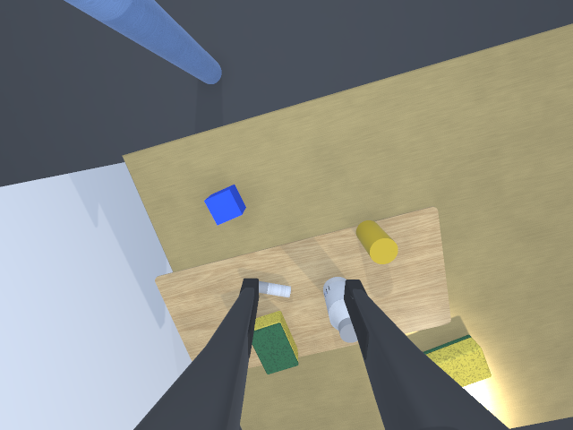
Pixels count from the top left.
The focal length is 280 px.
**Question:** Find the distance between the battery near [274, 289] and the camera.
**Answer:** 453 mm

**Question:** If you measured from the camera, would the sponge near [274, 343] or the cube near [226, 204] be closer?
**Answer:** The cube

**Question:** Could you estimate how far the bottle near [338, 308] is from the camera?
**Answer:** 392 mm

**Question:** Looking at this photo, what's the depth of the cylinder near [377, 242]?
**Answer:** 365 mm

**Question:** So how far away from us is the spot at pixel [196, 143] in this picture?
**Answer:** 405 mm

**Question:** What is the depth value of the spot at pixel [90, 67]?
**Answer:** 1076 mm

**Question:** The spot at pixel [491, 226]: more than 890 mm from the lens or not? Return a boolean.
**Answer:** False

